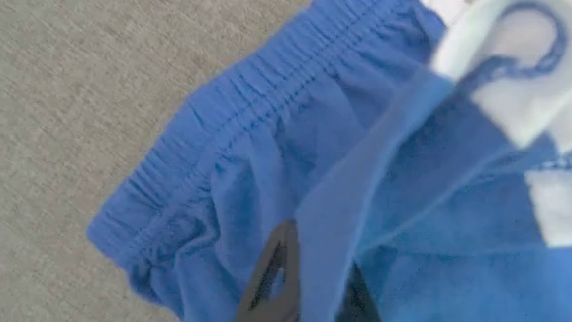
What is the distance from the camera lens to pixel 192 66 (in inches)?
6.60

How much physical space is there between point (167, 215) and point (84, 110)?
0.183ft

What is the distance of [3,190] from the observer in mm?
176

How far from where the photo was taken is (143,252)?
0.483 feet

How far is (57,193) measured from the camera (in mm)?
172

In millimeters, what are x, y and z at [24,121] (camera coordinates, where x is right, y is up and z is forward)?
(-93, 14, 175)

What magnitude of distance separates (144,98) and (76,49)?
0.031 metres

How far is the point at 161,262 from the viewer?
15.0 centimetres

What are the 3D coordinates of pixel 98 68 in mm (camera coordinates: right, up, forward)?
(-65, 32, 172)

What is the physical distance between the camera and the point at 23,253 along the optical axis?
0.174 meters

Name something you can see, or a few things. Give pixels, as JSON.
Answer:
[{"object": "gathered waistband", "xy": [249, 91]}]

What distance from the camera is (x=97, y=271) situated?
168 mm

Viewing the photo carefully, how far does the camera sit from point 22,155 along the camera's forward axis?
17.5cm
